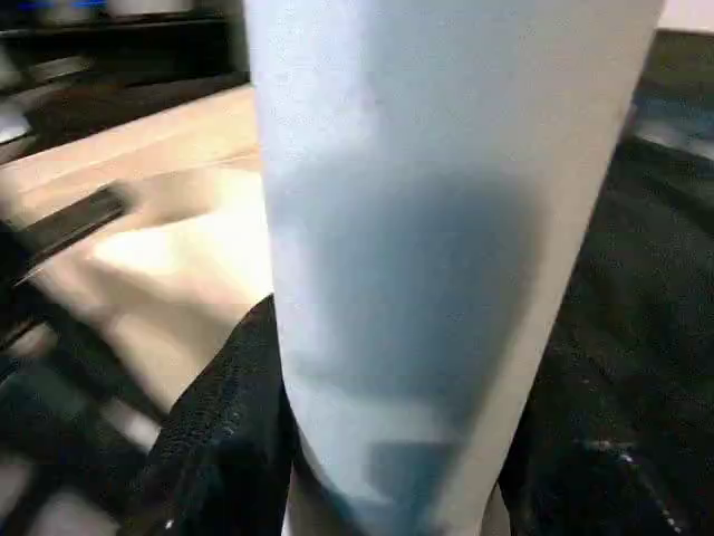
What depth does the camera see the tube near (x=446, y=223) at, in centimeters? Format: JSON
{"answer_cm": 5.0}
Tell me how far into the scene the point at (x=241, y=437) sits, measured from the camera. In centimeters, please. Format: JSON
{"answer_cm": 6.1}
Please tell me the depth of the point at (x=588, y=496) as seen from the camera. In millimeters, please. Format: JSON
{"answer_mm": 61}
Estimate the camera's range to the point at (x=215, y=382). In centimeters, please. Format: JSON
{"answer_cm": 6.9}
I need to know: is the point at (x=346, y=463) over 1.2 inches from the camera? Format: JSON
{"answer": true}
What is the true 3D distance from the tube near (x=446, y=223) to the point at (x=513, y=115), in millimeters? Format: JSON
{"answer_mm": 13}
